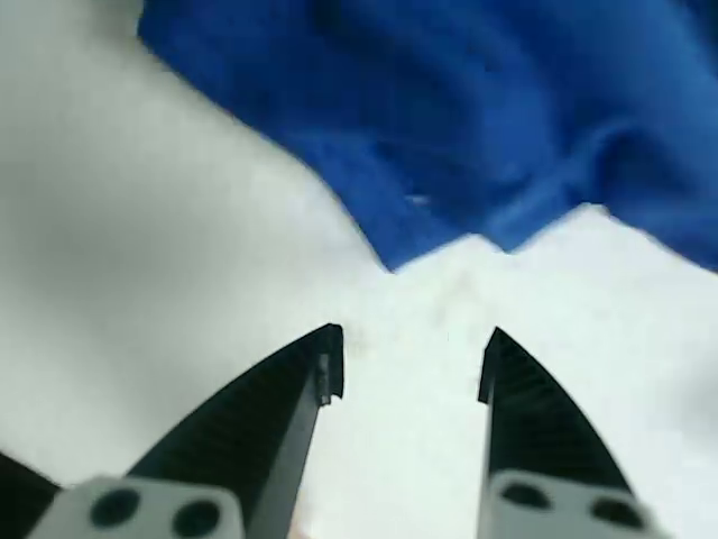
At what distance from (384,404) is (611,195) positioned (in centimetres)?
10.5

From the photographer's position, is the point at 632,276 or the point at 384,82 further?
the point at 632,276

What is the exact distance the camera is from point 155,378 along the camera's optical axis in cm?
18.6

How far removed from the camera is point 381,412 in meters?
0.188

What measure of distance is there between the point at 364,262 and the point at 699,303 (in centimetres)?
10.7

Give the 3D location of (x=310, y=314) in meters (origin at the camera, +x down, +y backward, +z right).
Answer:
(0.015, -0.171, -0.020)

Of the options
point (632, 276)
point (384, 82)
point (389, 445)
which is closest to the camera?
point (384, 82)

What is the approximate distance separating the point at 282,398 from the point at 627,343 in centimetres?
12.3

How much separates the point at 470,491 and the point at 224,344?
115 mm

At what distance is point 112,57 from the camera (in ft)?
0.448

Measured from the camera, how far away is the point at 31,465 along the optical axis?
21.3 cm

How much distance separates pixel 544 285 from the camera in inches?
6.33

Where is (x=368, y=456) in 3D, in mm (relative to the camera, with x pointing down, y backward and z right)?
(73, -199, -1)

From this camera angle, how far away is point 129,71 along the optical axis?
0.453ft

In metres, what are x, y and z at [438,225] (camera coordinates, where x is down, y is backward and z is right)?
(-0.014, -0.153, 0.021)

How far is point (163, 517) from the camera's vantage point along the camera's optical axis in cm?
7.0

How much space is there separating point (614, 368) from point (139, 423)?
17.6 cm

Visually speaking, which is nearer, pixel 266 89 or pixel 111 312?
pixel 266 89

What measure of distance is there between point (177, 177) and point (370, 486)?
5.55 inches

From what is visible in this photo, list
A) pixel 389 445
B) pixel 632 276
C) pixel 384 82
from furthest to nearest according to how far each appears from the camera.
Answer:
pixel 389 445
pixel 632 276
pixel 384 82

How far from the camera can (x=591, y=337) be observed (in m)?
0.169

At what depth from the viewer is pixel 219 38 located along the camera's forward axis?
0.433 feet

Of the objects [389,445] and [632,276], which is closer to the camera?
[632,276]
